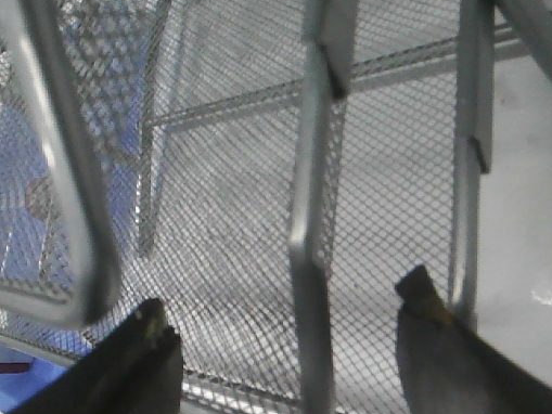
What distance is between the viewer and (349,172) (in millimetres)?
251

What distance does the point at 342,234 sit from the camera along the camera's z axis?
0.250 m

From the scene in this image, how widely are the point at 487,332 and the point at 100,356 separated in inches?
6.16

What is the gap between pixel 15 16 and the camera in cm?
6.8

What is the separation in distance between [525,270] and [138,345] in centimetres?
15.3

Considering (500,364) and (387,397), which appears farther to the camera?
(387,397)

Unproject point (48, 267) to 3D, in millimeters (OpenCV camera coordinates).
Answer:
(-46, 12, 108)

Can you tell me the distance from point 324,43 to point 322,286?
4.5cm

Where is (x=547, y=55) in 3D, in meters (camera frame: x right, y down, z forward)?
(0.082, -0.046, 0.161)

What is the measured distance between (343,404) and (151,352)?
162mm

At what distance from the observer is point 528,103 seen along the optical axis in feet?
0.676

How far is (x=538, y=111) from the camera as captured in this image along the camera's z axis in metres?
0.203

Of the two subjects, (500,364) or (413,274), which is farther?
(413,274)

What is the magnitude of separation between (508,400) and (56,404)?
0.203 feet

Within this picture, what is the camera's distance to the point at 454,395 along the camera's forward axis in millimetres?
80

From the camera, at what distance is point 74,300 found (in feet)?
0.286

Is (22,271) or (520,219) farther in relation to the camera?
(520,219)

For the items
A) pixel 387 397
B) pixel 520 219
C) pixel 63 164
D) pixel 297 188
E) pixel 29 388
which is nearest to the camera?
pixel 63 164

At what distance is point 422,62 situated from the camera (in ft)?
0.768

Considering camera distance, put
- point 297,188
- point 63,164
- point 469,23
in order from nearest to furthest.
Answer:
point 63,164 < point 297,188 < point 469,23

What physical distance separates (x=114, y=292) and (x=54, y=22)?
0.041 m

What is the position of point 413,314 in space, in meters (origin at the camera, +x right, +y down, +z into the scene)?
(0.026, 0.020, 0.100)

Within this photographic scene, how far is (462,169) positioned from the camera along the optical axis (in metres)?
0.140
